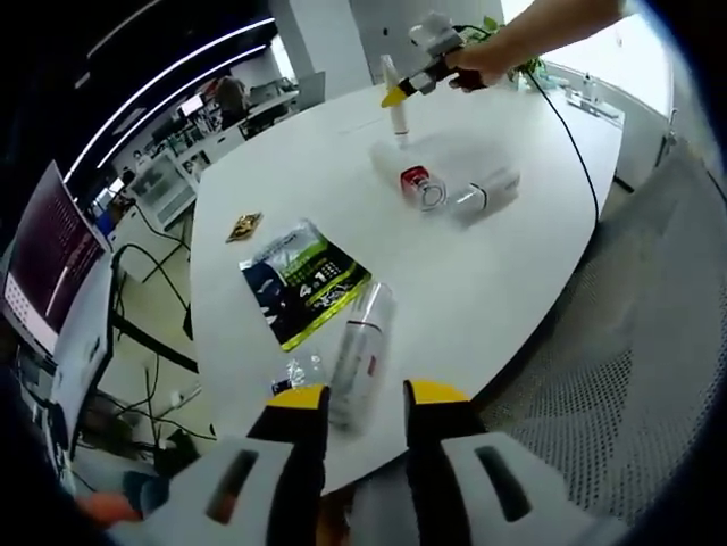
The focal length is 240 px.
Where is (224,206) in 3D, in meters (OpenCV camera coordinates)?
(-0.332, -0.154, 0.468)

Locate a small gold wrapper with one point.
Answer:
[243, 222]

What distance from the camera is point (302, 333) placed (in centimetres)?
22.6

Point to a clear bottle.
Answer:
(486, 191)

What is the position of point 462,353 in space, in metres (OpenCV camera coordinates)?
(0.079, 0.066, 0.180)

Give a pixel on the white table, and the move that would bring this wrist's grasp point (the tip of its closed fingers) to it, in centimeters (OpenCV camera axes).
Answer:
(489,284), offset (11.9, -3.9, 8.5)

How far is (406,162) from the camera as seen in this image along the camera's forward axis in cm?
30.8

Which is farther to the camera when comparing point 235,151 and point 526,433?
point 235,151

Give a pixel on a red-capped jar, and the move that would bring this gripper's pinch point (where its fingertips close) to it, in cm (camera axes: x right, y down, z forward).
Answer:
[422,185], offset (6.9, -15.8, 15.2)

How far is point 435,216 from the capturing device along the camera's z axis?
0.917 feet

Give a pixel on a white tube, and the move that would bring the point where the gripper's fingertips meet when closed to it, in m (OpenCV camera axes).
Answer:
[392, 72], offset (0.044, -0.384, 0.168)

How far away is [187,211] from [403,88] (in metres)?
1.86

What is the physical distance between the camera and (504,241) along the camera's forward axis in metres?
0.23

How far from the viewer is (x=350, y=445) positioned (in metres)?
0.15

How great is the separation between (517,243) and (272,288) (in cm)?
28.7

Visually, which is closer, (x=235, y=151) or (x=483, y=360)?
(x=483, y=360)

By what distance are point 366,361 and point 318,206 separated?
0.839 feet

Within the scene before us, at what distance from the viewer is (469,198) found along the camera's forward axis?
251mm

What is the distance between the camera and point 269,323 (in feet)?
0.79

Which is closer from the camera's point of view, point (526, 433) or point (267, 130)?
point (526, 433)

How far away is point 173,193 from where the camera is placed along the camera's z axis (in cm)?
129.8

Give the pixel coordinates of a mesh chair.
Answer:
[635, 374]

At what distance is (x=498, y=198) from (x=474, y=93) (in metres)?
0.70
